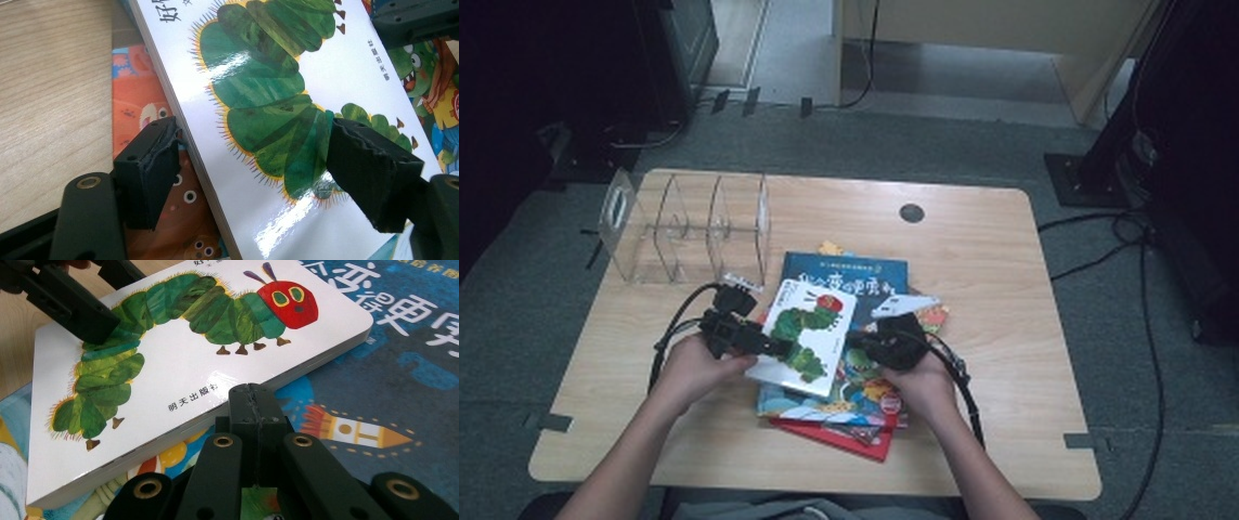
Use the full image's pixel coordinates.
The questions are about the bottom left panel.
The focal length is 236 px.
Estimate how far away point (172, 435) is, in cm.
9.5
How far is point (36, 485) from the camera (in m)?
0.089
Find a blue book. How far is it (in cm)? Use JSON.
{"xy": [410, 329], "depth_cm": 11.9}
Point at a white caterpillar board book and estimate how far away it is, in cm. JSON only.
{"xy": [188, 358], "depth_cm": 11.0}
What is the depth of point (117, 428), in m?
0.097
